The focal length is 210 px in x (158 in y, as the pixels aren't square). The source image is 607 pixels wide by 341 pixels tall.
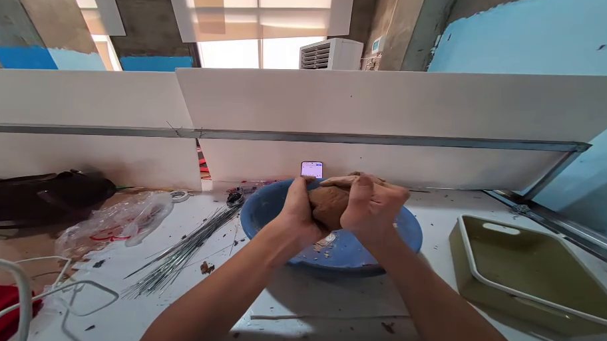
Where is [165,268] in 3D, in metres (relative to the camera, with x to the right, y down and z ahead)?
(-0.308, 0.290, 0.412)

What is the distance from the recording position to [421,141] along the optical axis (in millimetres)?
749

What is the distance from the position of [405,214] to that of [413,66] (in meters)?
2.075

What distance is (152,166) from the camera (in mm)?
743

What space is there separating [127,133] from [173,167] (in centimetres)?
20.3

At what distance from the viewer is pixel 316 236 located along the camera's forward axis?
0.894 feet

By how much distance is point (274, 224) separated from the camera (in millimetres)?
259

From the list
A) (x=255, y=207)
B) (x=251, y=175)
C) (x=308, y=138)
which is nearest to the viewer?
(x=255, y=207)

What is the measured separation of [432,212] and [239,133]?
73.4 cm

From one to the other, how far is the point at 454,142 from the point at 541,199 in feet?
1.782

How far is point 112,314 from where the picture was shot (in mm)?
313

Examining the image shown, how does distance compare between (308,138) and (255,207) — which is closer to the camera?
(255,207)

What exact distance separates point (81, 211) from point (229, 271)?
70.0 centimetres

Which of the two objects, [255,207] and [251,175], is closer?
[255,207]

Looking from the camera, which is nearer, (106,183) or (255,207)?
(255,207)

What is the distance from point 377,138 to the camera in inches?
27.78

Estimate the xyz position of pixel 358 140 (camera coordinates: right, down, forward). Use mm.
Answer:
(171, -125, 694)

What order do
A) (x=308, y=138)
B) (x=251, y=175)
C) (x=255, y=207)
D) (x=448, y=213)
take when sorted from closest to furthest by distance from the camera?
(x=255, y=207)
(x=308, y=138)
(x=448, y=213)
(x=251, y=175)

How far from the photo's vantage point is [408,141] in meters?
0.735

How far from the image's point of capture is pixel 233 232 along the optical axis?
544 mm

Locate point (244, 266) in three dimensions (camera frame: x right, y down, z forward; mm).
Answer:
(-75, 160, 243)

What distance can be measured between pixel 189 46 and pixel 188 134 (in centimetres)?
429.7

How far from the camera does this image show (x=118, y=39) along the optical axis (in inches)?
136.12
